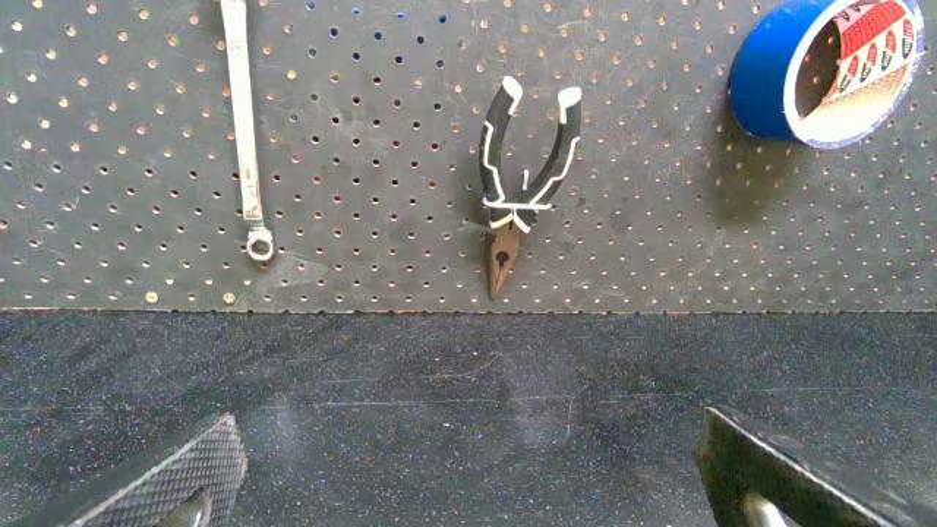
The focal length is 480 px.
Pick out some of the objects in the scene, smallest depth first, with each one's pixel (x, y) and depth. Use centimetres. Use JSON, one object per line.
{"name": "silver wrench", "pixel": [240, 62], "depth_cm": 27.8}
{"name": "blue tape roll", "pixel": [766, 68], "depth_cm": 29.9}
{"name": "black and white pliers", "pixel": [510, 218], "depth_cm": 31.6}

